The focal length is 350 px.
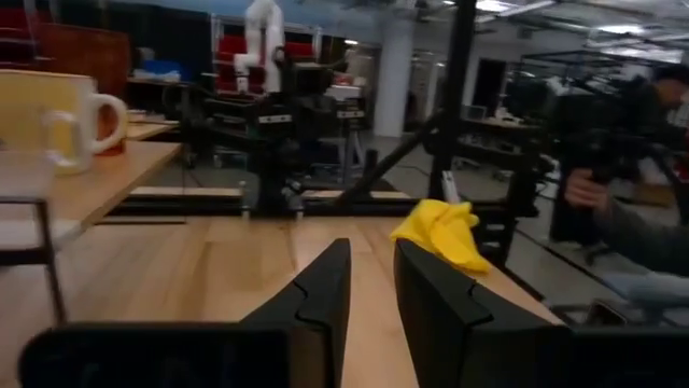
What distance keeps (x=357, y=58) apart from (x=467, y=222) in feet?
14.48

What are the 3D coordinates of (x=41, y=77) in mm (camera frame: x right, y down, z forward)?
(-290, -114, 328)

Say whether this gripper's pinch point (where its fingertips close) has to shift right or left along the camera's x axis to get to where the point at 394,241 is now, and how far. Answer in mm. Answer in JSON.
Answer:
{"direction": "right", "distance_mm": 78}

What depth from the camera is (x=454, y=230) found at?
2.025 ft

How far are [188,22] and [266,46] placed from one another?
200.5cm

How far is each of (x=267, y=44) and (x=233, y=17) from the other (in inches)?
78.05

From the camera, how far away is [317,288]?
7.1cm

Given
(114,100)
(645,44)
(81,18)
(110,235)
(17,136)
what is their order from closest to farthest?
1. (17,136)
2. (114,100)
3. (110,235)
4. (81,18)
5. (645,44)

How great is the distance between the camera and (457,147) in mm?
765

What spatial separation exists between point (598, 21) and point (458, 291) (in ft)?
19.58

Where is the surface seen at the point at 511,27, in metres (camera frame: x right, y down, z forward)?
(2.188, -2.251, 4.583)

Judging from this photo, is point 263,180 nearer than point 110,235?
No

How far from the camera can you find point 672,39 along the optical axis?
448.0 cm

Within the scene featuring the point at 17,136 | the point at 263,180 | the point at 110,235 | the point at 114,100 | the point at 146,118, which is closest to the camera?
the point at 17,136

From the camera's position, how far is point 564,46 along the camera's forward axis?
15.176ft

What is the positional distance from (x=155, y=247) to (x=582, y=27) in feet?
18.83

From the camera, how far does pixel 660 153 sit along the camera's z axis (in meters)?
2.22

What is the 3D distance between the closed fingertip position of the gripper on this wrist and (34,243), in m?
0.25

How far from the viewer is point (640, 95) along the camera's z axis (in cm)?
210.9

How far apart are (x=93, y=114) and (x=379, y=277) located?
0.41 metres

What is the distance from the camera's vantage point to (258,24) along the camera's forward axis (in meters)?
2.24

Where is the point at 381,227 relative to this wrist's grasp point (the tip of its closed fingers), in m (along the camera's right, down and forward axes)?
(0.060, 0.043, 0.598)

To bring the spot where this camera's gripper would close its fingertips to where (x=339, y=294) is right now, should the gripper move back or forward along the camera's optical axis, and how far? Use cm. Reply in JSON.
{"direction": "back", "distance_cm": 4.0}

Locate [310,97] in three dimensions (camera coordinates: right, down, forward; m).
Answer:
(-0.058, -0.158, 0.552)

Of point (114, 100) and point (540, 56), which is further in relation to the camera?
point (540, 56)

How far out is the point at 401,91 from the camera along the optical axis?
4.83 meters

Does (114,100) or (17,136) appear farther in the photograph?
(114,100)
